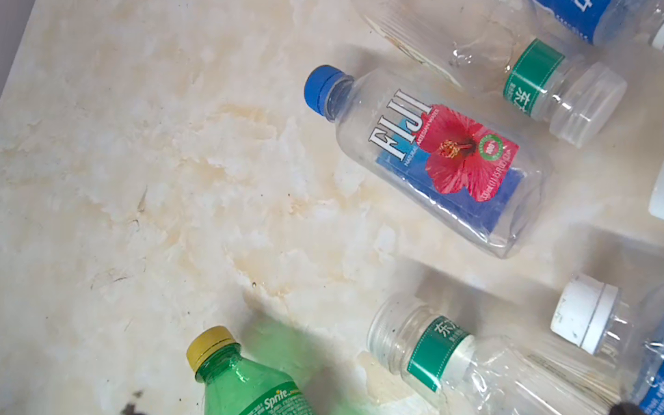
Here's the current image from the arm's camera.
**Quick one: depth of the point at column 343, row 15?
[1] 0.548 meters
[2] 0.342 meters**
2

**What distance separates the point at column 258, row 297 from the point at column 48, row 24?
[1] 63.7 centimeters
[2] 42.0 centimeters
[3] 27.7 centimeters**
2

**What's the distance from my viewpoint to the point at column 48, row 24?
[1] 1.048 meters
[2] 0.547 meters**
2

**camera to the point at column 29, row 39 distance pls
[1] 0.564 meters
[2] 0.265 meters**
1

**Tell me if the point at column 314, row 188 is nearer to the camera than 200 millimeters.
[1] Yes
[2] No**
2

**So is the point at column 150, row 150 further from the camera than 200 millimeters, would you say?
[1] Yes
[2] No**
1

